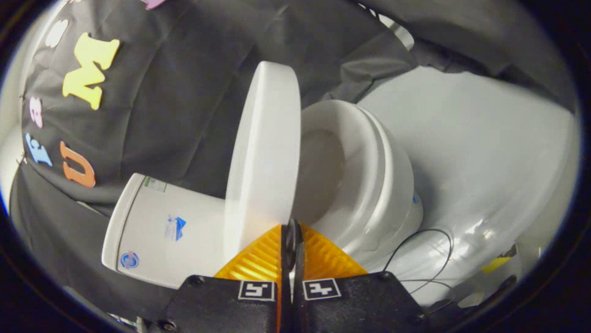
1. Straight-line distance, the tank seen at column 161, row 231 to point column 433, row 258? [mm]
Around 720 mm.
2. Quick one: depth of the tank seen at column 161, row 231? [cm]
The tank seen at column 161, row 231 sits about 38.5 cm away.
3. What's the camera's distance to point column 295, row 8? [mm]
I'd say 585 mm.
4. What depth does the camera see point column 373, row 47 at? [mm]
Point column 373, row 47 sits about 735 mm away.
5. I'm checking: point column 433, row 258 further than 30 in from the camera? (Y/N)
N
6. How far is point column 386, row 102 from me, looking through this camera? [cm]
I'd estimate 81.6 cm.
